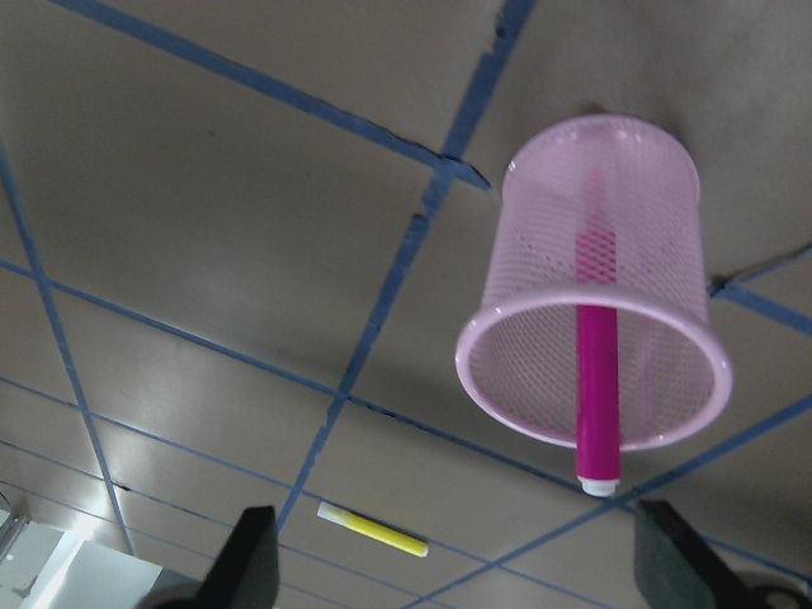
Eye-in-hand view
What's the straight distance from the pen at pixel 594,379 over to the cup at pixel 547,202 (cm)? 6.5
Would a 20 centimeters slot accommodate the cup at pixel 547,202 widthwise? yep
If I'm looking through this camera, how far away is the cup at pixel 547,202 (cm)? 20.9
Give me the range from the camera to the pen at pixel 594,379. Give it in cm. 20.8
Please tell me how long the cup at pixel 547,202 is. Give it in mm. 140
